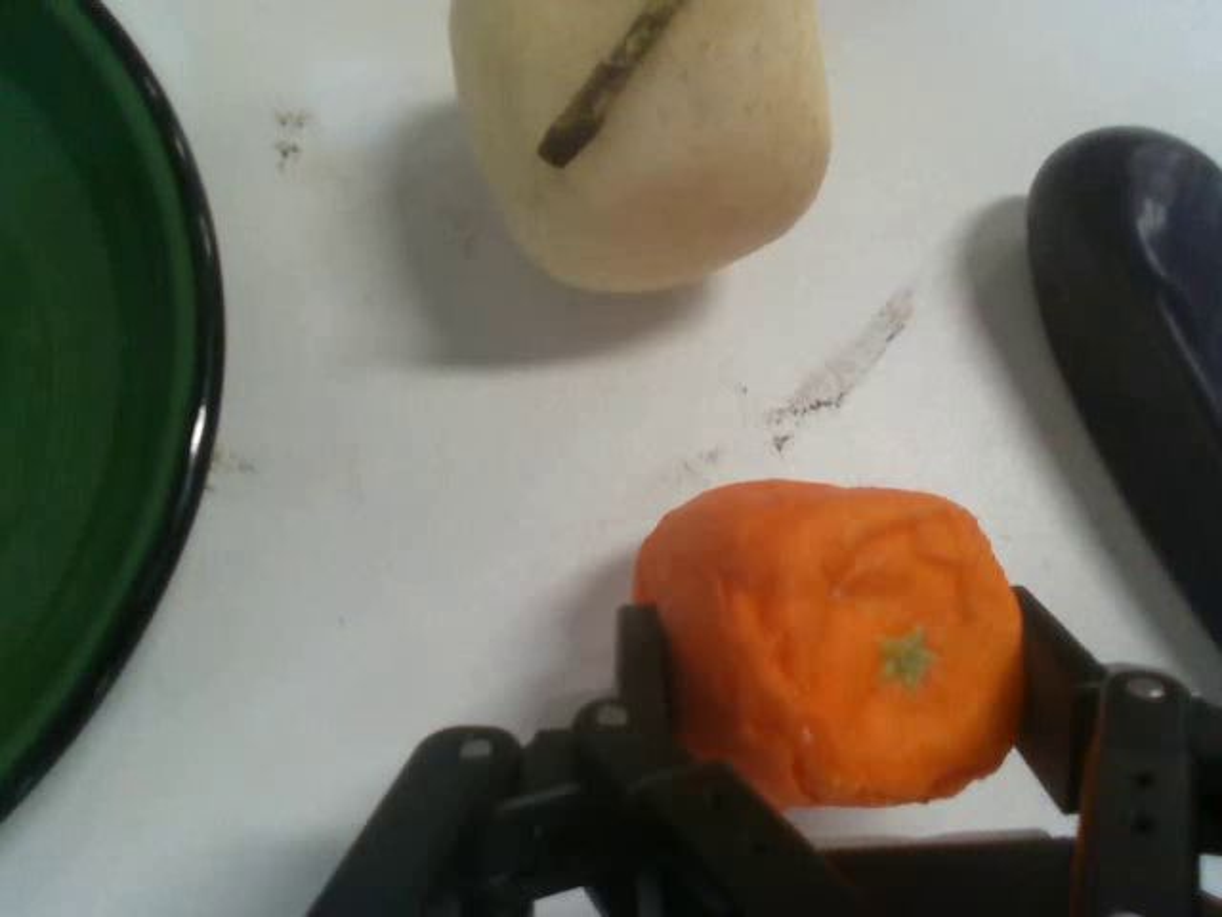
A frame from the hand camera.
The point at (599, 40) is 76 millimeters above the table.
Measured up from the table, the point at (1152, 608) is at 0 millimeters.
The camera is 233 millimeters above the table.
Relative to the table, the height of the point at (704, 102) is 74 millimeters.
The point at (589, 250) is 45 millimeters above the table.
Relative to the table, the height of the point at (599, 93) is 76 millimeters.
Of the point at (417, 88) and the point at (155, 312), the point at (155, 312) is higher.
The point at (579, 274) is 33 millimeters above the table.
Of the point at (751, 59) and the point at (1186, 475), the point at (751, 59) is higher.
